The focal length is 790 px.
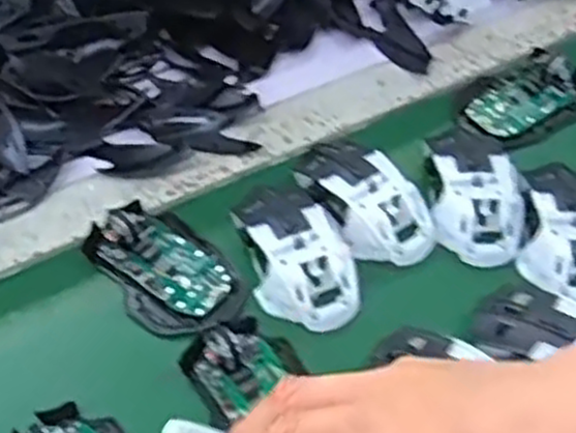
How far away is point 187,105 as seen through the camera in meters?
0.62

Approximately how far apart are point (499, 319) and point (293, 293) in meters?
0.13

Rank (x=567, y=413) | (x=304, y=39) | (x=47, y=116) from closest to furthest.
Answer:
1. (x=567, y=413)
2. (x=47, y=116)
3. (x=304, y=39)

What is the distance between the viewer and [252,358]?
48.9 centimetres

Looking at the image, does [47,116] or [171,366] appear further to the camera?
[47,116]

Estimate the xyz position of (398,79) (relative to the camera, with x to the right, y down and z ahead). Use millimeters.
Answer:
(91, -113, 654)

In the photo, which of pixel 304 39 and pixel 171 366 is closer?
pixel 171 366

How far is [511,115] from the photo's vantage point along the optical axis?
62.3 cm

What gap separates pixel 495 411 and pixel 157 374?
0.26 meters

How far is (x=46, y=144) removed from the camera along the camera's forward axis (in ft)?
1.96

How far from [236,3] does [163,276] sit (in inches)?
10.30

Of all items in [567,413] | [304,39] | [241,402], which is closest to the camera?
[567,413]

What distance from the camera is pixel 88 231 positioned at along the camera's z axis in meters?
0.56

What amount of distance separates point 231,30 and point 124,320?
27.7 cm

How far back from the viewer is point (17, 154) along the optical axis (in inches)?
22.68

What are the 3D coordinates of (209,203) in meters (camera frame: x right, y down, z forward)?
(-0.059, -0.010, 0.590)

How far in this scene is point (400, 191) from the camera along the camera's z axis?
1.804 ft

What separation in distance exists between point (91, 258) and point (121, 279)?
27 millimetres

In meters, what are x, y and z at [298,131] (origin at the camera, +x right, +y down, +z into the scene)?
(0.008, -0.067, 0.622)

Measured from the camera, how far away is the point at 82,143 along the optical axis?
0.60m

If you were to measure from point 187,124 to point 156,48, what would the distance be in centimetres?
9.3

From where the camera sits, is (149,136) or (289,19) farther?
(289,19)

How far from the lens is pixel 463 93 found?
2.102ft
